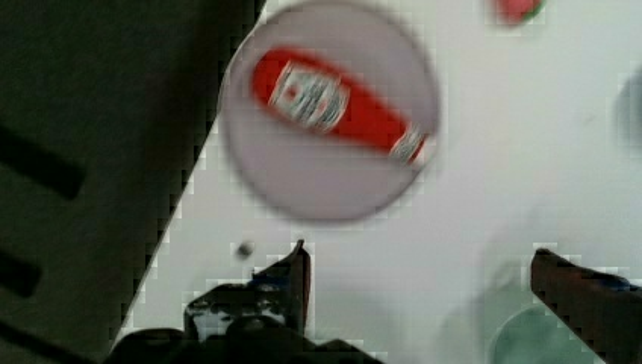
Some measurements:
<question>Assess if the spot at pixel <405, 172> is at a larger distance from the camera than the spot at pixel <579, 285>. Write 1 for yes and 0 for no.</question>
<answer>1</answer>
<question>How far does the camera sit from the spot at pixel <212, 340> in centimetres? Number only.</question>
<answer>10.6</answer>
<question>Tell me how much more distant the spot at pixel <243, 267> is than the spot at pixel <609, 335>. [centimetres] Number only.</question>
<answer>40.2</answer>
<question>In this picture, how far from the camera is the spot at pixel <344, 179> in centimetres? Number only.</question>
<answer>54.0</answer>
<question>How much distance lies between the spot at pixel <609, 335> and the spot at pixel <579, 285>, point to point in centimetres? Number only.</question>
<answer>1.9</answer>
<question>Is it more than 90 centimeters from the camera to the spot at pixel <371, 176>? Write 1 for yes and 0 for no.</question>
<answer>0</answer>
